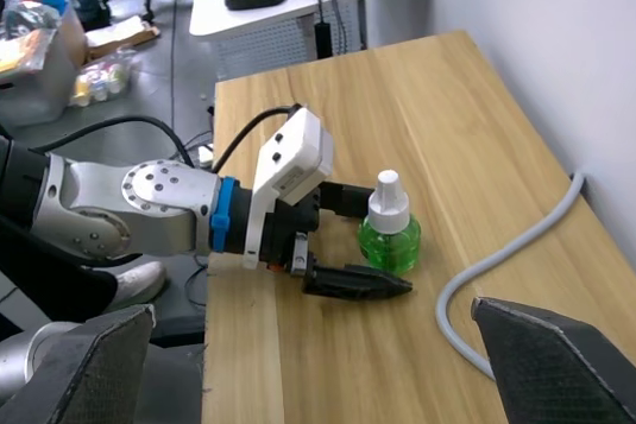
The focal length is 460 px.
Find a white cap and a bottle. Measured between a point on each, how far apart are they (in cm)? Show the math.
White cap: at (388, 202), depth ≈ 34.5 cm
Bottle: at (390, 232), depth ≈ 35.6 cm
Offset in the image plane ≈ 2.2 cm
Depth offset = 35.6 - 34.5 = 1.1 cm
Distance = sqrt(offset in the image plane^2 + depth offset^2) = sqrt(2.2^2 + 1.1^2) = 2.5 cm
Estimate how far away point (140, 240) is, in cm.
33.4
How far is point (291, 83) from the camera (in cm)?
57.0
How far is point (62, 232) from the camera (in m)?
0.310
